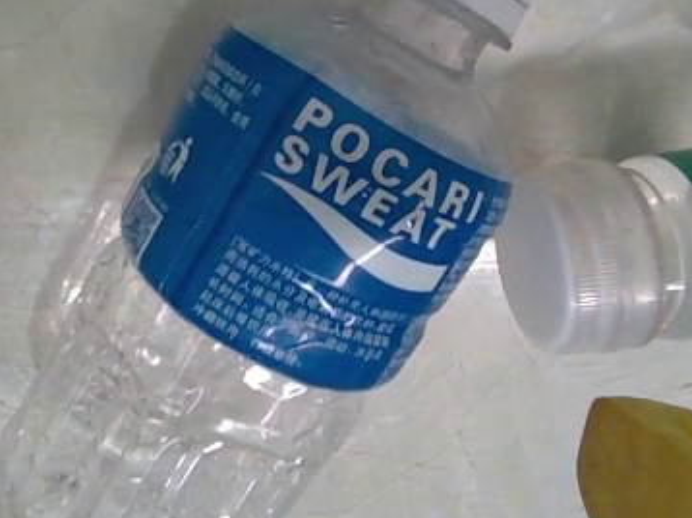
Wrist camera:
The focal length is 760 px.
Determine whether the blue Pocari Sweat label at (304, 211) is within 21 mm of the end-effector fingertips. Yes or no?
No.

